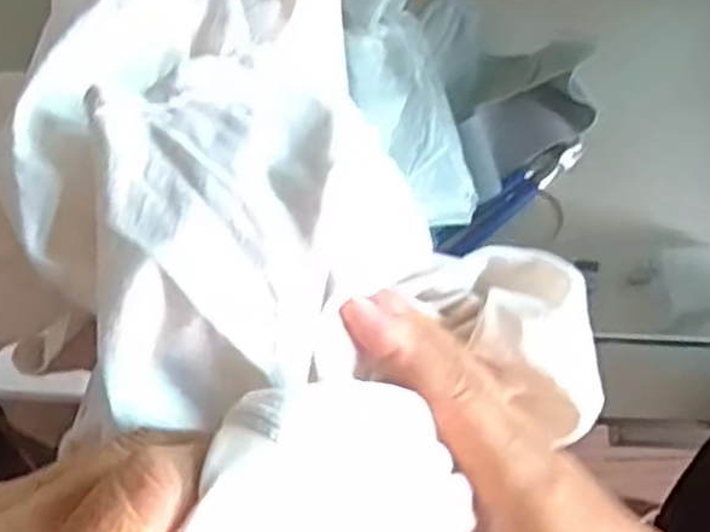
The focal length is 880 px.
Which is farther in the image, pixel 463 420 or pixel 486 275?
pixel 486 275

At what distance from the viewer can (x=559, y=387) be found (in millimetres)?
343

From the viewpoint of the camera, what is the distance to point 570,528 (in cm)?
28.1

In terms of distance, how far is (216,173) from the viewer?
294mm

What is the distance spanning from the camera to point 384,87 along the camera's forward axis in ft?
1.803

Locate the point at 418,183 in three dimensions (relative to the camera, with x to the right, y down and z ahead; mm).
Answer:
(36, -48, 521)

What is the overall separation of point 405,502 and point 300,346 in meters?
0.059

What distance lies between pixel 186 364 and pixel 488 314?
126 millimetres

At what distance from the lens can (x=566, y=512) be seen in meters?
0.282

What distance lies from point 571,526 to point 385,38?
14.35 inches

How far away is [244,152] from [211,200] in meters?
0.026

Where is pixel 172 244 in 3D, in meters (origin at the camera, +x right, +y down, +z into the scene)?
(-0.059, -0.007, 0.276)

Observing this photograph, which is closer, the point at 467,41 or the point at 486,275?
the point at 486,275

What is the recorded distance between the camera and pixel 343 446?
27.1cm

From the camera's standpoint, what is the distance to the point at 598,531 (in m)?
0.284

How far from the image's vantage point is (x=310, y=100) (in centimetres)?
33.5

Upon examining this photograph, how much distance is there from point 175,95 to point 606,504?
0.209 meters

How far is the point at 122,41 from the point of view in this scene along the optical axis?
36.0 cm

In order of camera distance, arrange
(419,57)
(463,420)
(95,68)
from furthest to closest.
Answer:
(419,57), (95,68), (463,420)

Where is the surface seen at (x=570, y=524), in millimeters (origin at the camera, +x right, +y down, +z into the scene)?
(68, 82, 282)

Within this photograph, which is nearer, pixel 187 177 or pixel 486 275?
pixel 187 177

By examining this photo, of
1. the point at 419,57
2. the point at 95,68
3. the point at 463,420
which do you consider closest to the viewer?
the point at 463,420

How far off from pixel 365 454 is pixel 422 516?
1.07 inches
